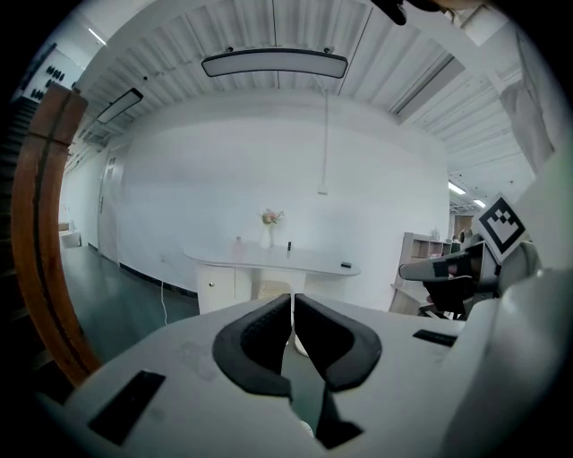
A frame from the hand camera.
the point at (398,141) z distance from camera: 1.19 metres
the point at (277,141) z distance from camera: 1.19 metres
the point at (317,232) z distance from camera: 1.23 metres
the point at (378,169) z distance from camera: 1.21 metres
the point at (172,163) z distance from camera: 1.18 metres
the point at (303,198) z distance from camera: 1.22 metres
the point at (305,161) depth from viewpoint: 1.20 metres
